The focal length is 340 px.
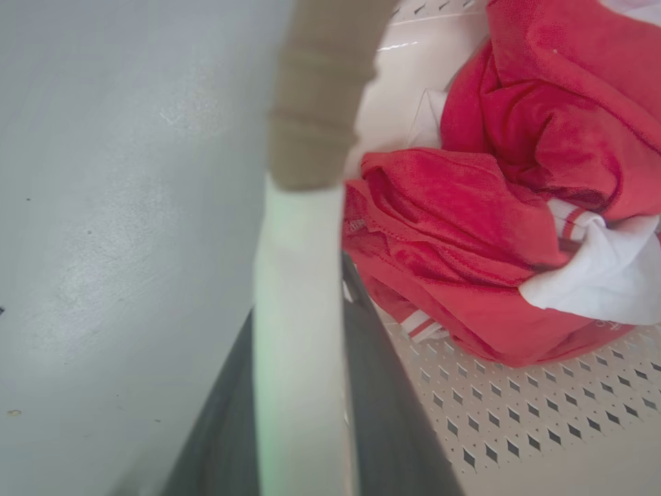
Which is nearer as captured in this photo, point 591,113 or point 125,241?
point 591,113

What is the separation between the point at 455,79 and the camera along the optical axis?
0.203 m

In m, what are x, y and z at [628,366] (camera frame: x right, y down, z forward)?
(0.200, 0.079, 0.224)

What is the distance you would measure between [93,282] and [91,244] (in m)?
0.023

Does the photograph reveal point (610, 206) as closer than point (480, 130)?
Yes

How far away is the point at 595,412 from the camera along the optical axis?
20.5 cm

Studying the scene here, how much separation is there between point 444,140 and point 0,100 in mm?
243

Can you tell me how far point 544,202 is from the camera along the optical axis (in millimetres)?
163

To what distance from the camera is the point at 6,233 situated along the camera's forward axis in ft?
0.565

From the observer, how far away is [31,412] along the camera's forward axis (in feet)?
0.701

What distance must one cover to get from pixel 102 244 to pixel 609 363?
12.95 inches

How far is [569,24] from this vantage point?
0.152 meters

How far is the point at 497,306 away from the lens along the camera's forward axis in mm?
185

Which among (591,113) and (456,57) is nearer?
(591,113)

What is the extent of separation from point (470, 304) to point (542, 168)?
0.079 metres

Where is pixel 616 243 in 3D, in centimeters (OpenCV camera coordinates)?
(14.0, -0.2, 16.3)

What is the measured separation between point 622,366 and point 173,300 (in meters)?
0.296

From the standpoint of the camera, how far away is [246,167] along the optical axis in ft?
0.640

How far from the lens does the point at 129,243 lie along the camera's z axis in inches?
7.40

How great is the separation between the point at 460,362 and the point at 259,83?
214mm

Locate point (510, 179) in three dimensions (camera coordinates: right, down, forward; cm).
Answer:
(9.5, -3.6, 17.8)
